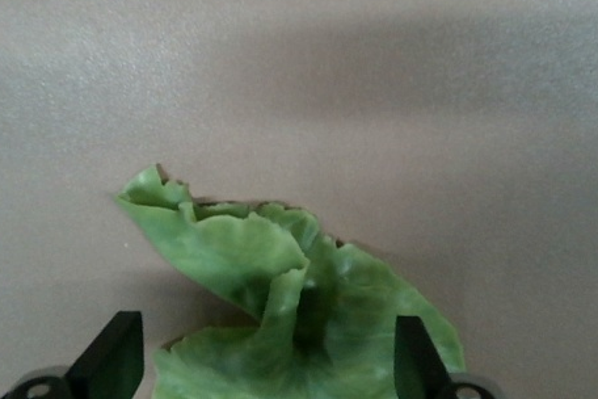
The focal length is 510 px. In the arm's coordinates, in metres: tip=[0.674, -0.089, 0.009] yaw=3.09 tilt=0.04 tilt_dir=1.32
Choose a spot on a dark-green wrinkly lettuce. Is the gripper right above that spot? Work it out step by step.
Dark-green wrinkly lettuce: pixel (291, 387)
Spot straight below the gripper: (268, 346)
Gap right in the image ~ 0.007 m
Gap up in the image ~ -0.016 m
Image right, in the arm's axes = (cos(yaw), sin(yaw)) = (cos(3.09), sin(3.09)) = (-0.999, 0.052)
Image up, in the arm's axes = (-sin(yaw), cos(yaw)) = (-0.052, -0.999)
Move = gap right * image right + gap up * image up = 0.007 * (-0.999, 0.052) + (-0.016) * (-0.052, -0.999) = (-0.006, 0.016) m
Target = tip + move = (0.674, -0.089) + (-0.006, 0.016) = (0.668, -0.073) m
Distance to move = sqrt((-0.006)**2 + 0.016**2) = 0.017 m
Lined up (within 0.02 m)? 0.017 < 0.02, so yes
